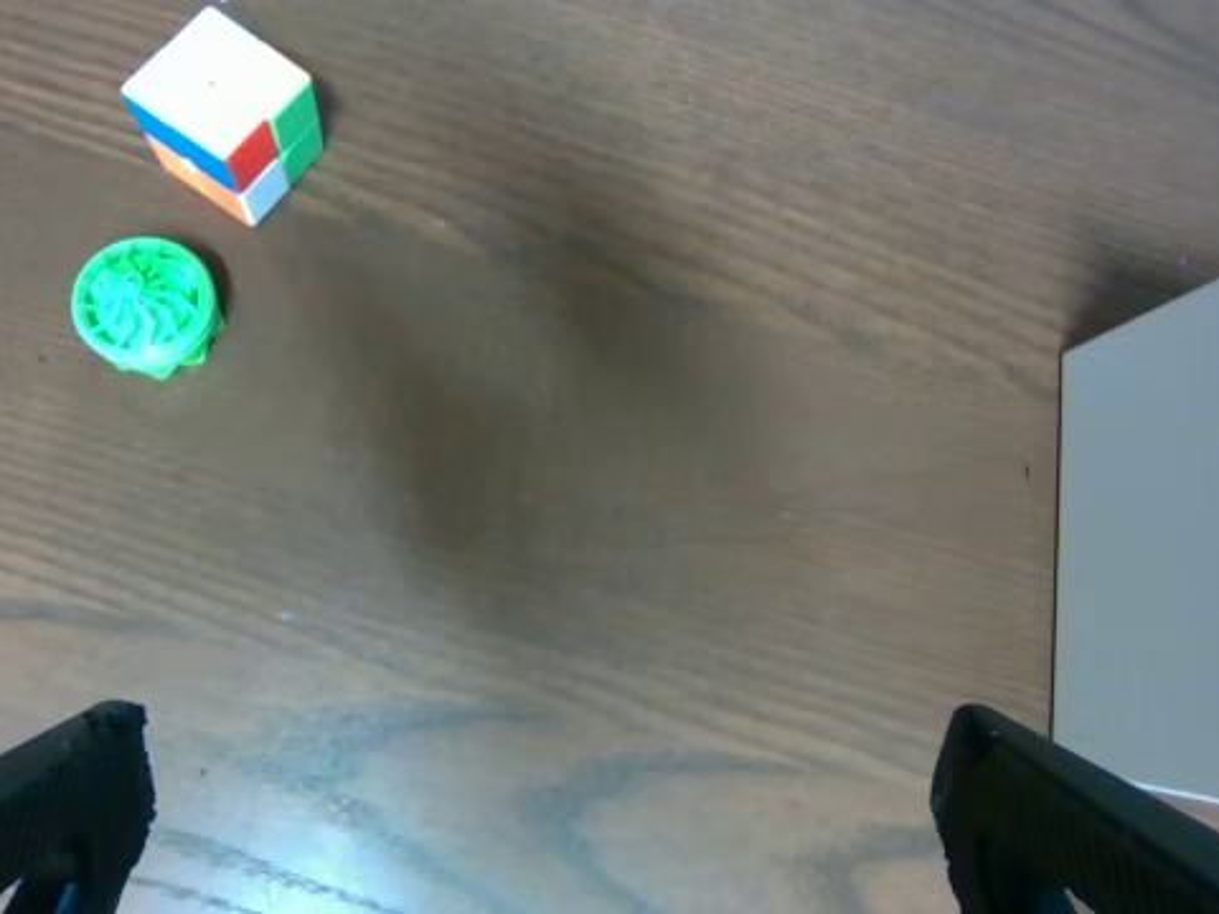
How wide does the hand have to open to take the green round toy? 0.054 m
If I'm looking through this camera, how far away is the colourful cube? 0.307 m
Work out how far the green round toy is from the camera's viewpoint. 0.310 m
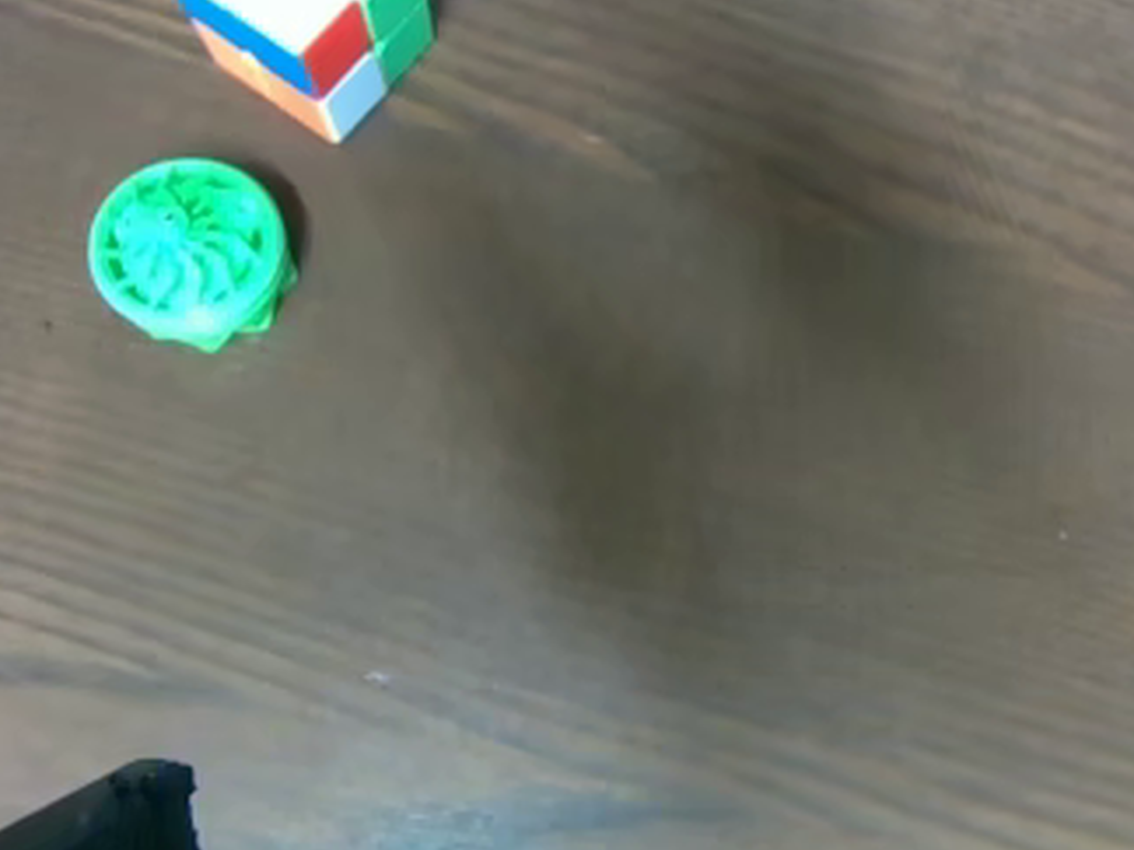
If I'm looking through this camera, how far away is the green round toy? 0.314 m
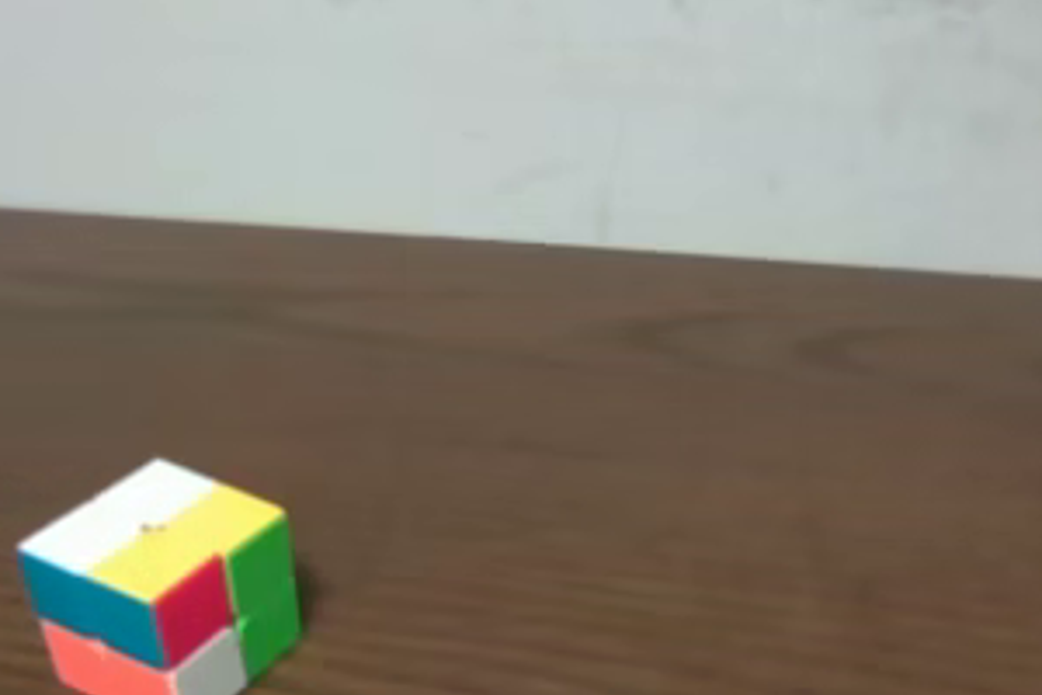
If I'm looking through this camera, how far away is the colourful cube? 0.292 m
